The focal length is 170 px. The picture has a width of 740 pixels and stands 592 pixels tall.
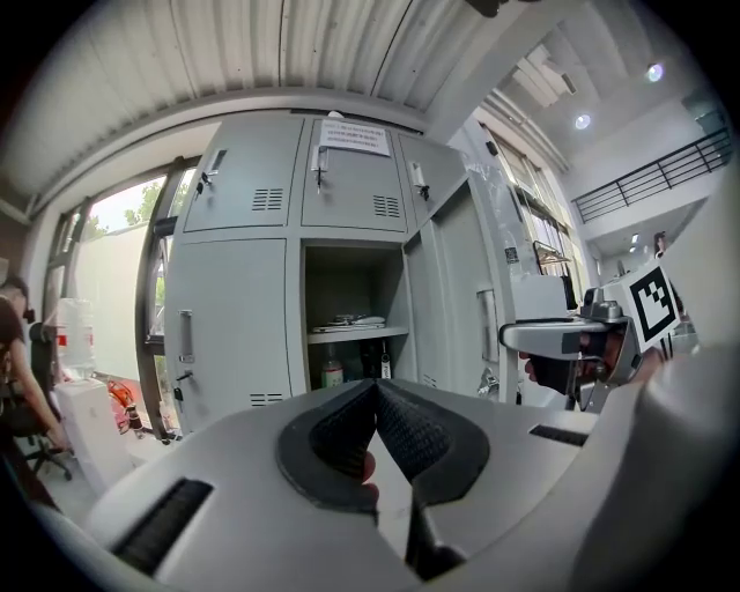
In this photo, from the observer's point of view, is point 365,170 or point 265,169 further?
point 365,170

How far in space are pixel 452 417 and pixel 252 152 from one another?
0.623 m

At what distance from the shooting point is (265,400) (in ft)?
0.924

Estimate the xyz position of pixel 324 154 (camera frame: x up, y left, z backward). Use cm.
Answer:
(38.4, 12.8, -39.1)

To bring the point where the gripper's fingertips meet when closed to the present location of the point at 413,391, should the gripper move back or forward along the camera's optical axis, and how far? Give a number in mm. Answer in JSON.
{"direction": "back", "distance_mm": 23}

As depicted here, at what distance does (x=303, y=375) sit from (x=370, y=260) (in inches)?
15.26

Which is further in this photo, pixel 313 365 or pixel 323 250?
pixel 313 365

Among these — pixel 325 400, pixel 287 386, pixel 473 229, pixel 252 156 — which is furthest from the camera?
pixel 252 156

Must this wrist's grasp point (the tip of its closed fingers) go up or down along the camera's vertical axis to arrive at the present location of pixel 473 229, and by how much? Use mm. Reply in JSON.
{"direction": "up", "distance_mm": 146}

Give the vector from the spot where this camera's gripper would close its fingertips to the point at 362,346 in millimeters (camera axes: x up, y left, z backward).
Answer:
(-119, 38, -459)

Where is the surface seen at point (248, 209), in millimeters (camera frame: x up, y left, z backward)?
(191, 276, -320)

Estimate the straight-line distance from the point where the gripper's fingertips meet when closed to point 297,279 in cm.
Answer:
28.7

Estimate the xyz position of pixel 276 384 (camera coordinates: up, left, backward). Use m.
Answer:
(-0.175, 0.184, -0.294)

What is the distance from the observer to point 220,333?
27.6cm

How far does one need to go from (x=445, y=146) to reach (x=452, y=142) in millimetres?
1300

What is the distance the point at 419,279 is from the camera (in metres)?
0.390

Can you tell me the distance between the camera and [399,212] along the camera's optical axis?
1.408 ft

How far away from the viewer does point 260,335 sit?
0.983 feet

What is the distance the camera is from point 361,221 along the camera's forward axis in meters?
0.393

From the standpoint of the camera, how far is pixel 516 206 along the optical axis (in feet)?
4.808

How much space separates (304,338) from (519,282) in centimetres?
63.5

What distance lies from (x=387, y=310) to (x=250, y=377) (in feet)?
1.400

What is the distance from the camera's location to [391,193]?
16.98 inches

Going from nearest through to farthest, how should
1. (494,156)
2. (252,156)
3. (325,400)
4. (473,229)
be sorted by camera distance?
(325,400)
(473,229)
(252,156)
(494,156)

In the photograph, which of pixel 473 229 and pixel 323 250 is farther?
pixel 323 250

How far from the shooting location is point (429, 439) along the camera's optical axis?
60 millimetres

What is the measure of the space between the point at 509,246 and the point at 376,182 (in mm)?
557
